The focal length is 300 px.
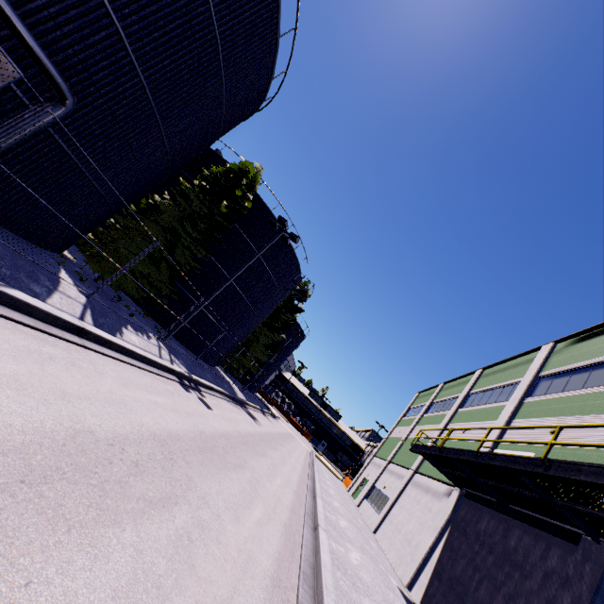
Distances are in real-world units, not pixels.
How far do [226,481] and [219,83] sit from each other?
535 inches

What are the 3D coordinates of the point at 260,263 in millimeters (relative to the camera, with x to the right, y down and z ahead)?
(-3500, -3186, 25172)

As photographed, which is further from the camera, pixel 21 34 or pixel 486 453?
pixel 486 453

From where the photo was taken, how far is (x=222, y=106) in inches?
508

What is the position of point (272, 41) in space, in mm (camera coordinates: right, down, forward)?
(-1204, -10565, 12227)

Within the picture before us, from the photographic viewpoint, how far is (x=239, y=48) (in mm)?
11266

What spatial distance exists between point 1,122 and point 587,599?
18388mm

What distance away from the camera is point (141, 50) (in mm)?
8852

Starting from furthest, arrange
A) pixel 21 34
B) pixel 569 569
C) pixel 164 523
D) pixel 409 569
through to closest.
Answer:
pixel 409 569, pixel 569 569, pixel 21 34, pixel 164 523

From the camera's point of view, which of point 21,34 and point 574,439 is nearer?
point 21,34

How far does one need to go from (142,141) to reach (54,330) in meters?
8.04

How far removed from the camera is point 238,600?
12.8 feet

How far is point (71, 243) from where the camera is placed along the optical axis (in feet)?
43.6

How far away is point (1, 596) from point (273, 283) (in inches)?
1003

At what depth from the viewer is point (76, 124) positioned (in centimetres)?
882

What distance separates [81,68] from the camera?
809 cm

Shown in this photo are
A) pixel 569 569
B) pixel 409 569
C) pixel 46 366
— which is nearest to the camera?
pixel 46 366

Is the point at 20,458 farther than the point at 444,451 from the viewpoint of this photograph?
No

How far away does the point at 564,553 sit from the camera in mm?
8617

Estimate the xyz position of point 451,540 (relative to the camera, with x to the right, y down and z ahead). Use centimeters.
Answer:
(659, 1050, 1331)

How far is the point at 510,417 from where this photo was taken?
16000 millimetres

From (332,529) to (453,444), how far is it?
11078mm

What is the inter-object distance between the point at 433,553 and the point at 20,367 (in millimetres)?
17310
